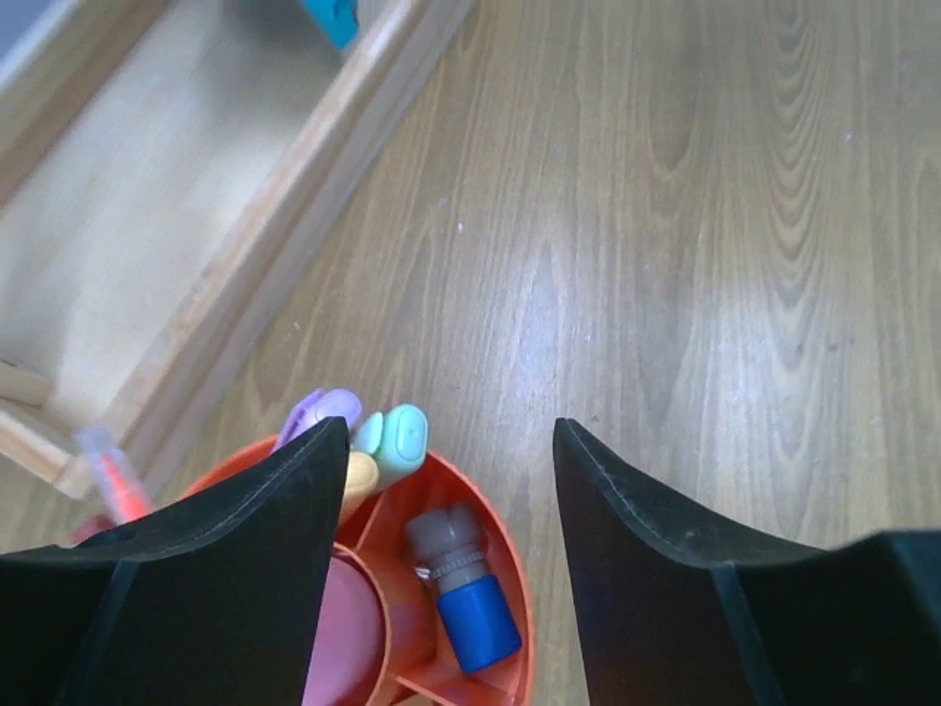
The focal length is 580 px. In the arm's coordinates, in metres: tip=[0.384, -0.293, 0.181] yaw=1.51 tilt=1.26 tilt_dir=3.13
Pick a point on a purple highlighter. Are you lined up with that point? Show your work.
Purple highlighter: pixel (338, 403)
Going straight down, the gripper lands at: (508, 511)
Offset right in the image ≈ -0.045 m
Offset up in the image ≈ 0.021 m
Image right, in the arm's axes = (cos(yaw), sin(yaw)) = (cos(1.51), sin(1.51)) = (0.061, 0.998)
Image up, in the arm's axes = (-sin(yaw), cos(yaw)) = (-0.998, 0.061)
Move = offset right · image right + offset up · image up = -0.045 · (0.061, 0.998) + 0.021 · (-0.998, 0.061) = (-0.024, -0.044) m
Target = tip + move = (0.384, -0.293) + (-0.024, -0.044) = (0.360, -0.337) m
Distance to move = √((-0.024)² + (-0.044)²) = 0.050 m
Lined up (within 0.02 m)? 0.050 ≥ 0.02, so no
